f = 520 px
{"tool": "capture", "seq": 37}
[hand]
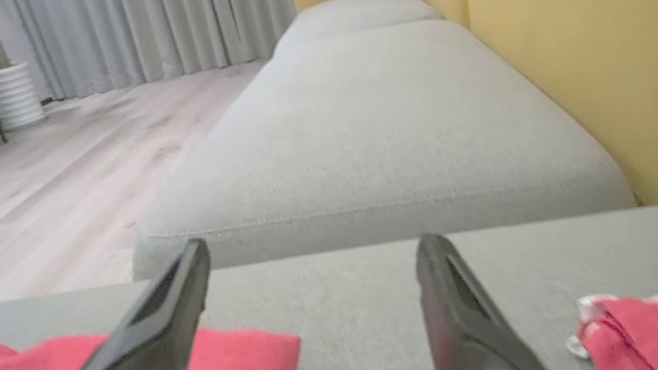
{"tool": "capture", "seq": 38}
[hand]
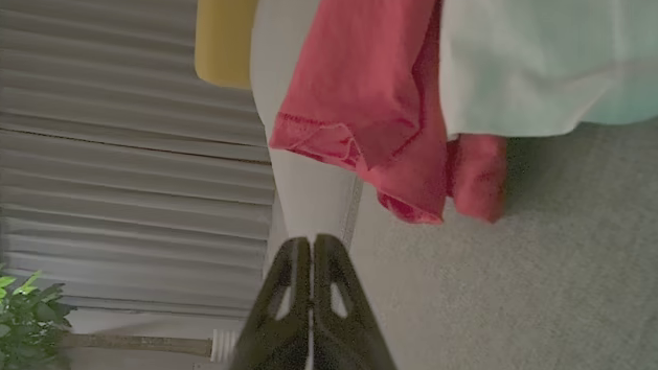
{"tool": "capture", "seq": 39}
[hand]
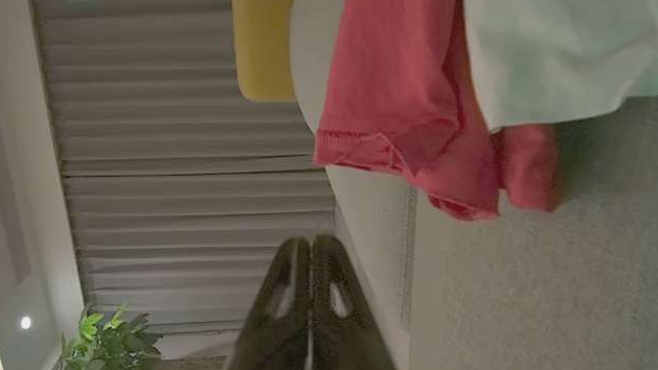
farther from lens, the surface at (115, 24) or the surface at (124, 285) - The surface at (124, 285)
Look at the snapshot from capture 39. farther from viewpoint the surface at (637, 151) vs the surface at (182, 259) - The surface at (182, 259)
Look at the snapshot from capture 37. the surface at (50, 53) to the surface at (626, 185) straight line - 3.94 meters
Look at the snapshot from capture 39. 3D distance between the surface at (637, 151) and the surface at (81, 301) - 4.41 meters
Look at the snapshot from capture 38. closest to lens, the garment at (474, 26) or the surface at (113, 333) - The garment at (474, 26)
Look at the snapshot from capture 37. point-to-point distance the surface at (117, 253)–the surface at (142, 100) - 2.06 meters
